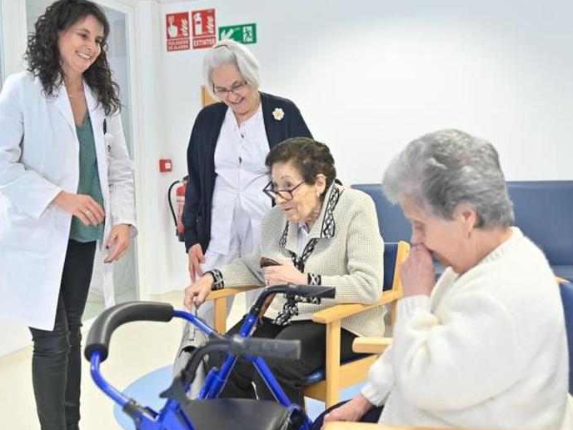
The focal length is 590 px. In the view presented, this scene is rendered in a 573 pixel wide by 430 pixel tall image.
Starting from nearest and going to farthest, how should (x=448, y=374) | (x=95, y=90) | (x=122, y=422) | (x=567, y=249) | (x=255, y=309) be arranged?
(x=448, y=374), (x=255, y=309), (x=95, y=90), (x=122, y=422), (x=567, y=249)

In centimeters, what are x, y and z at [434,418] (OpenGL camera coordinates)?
(27, -37, -109)

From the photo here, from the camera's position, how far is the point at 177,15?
4.83 metres

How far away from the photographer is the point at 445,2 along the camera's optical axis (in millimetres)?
4154

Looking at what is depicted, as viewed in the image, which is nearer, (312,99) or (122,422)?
(122,422)

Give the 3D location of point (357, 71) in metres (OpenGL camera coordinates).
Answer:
(0.53, 1.08, -4.43)

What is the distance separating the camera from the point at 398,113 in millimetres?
4381

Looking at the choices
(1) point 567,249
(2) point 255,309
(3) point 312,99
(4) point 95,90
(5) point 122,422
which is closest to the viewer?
(2) point 255,309

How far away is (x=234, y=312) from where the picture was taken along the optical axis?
425cm

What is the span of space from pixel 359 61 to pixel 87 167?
2854 mm

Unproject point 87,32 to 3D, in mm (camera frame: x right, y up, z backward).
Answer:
(-635, 584, -1880)

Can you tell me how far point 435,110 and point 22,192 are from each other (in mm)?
3213

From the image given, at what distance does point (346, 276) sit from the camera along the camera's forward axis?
6.19ft

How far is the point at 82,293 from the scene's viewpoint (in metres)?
2.05

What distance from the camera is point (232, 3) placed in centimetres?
469

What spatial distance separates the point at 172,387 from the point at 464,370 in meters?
0.48

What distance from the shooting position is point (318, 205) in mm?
2044

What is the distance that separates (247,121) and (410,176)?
133 cm

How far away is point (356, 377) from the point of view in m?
1.93

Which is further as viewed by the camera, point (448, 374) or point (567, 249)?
point (567, 249)

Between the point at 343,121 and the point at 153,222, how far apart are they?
173 cm

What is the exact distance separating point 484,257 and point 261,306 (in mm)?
719

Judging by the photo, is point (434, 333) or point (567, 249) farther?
point (567, 249)
